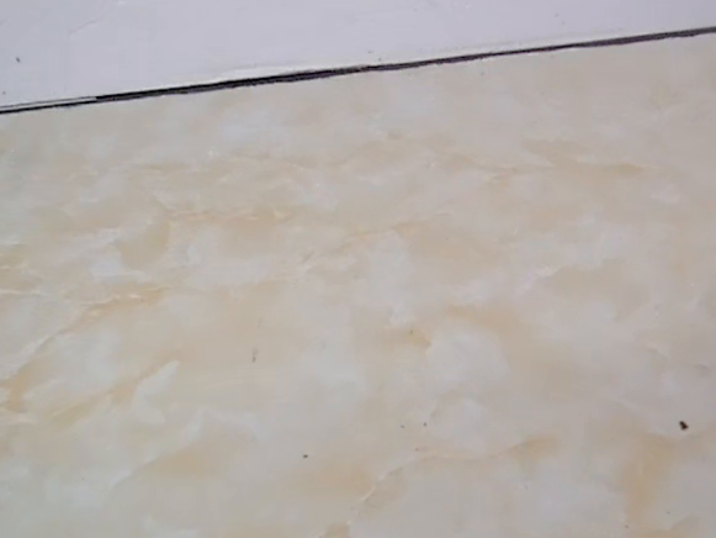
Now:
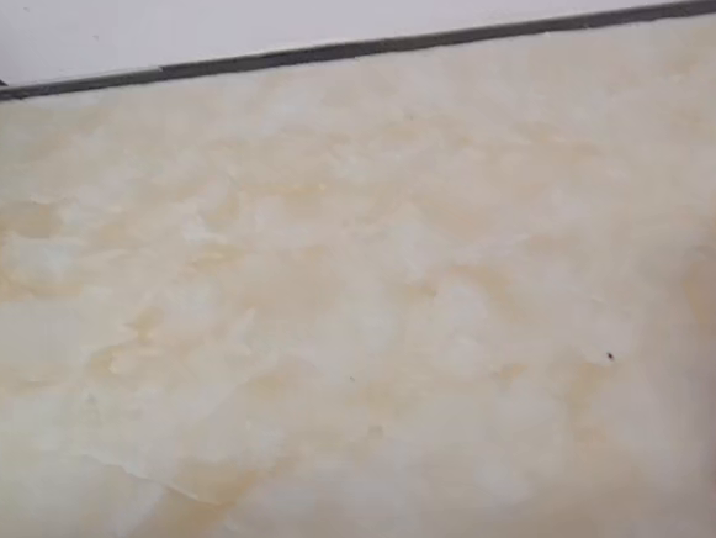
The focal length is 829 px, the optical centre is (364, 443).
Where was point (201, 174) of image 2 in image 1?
[123, 201]
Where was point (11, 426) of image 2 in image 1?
out of view
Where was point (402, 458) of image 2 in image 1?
out of view
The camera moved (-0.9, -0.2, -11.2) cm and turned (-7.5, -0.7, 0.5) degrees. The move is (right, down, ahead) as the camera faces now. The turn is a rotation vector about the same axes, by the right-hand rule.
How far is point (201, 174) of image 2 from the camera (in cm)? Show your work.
Same point in image 1: (123, 201)
Lens distortion: small, but non-square pixels can throw off triangulation
Depth: about 43.4 cm
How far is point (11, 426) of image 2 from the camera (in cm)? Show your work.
Same point in image 1: out of view, so can't triangulate
Depth: about 36.0 cm
